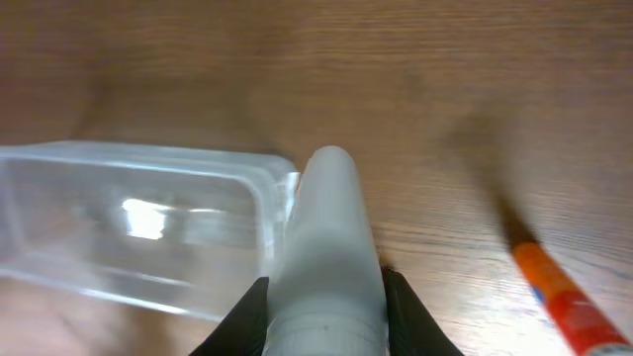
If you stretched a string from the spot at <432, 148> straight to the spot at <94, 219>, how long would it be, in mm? Somewhere around 415 mm.
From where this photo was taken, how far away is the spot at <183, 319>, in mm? I'd estimate 417 mm.
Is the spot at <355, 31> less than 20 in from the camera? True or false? True.
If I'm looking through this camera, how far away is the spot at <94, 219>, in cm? The depth is 41.0 cm.
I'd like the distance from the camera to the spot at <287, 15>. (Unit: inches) Close to 11.2 in.
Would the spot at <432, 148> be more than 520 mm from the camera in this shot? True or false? False.
